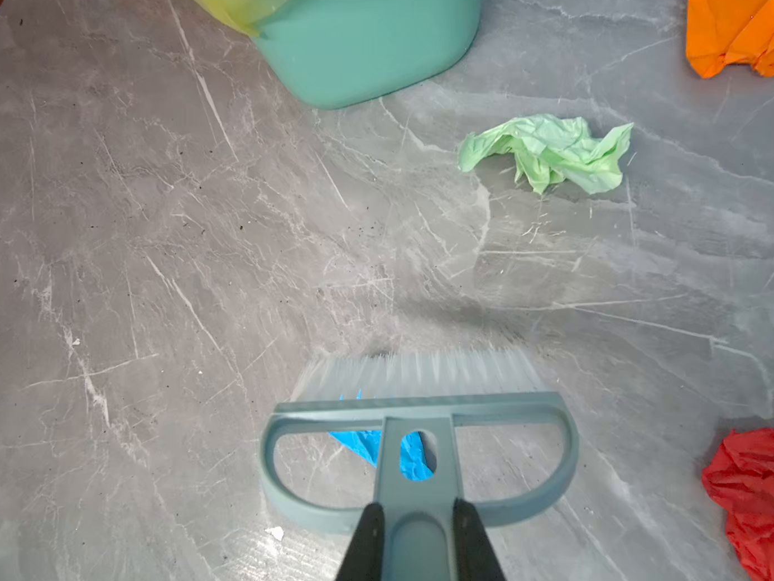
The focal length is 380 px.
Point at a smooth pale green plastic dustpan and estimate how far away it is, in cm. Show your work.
Location: (355, 40)
Edge pixels: (257, 46), (469, 46)
Span in pixels = 469 - 257 = 212 px
Actual span: about 16.4 cm
Distance from the camera = focal length * actual span / span in pixels = 380 * 16.4 / 212 = 29.4 cm
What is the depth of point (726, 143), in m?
0.253
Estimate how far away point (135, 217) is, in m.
0.357
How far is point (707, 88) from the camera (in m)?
0.267
